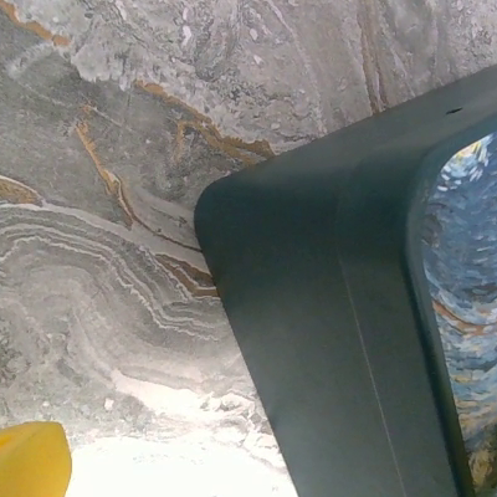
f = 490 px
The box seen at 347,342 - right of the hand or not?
Yes
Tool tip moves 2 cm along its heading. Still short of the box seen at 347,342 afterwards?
No
